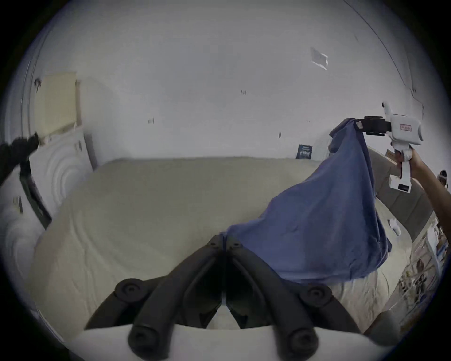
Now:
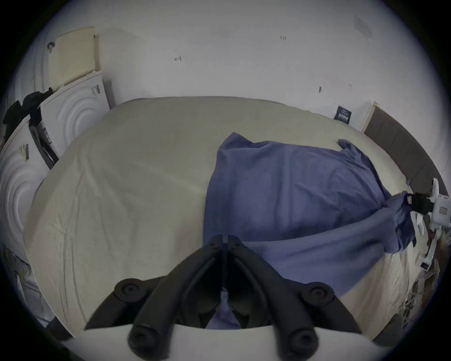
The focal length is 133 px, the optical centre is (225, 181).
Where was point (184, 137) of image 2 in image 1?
[166, 216]
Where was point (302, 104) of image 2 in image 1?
[265, 153]
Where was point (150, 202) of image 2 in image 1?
[154, 273]
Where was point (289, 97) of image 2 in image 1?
[252, 148]
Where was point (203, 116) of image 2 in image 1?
[178, 190]
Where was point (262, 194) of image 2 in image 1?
hidden
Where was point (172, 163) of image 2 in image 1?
[162, 242]
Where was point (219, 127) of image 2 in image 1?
[192, 203]
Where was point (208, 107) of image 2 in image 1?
[182, 177]
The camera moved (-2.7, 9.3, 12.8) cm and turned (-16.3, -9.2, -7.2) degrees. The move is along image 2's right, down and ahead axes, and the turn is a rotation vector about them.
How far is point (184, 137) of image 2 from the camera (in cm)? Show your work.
In image 1: (166, 216)
Lens distortion: too large to triangulate
Depth ≈ 34.4 cm
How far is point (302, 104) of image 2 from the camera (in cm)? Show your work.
In image 1: (265, 153)
Lens distortion: too large to triangulate
Depth ≈ 76.0 cm
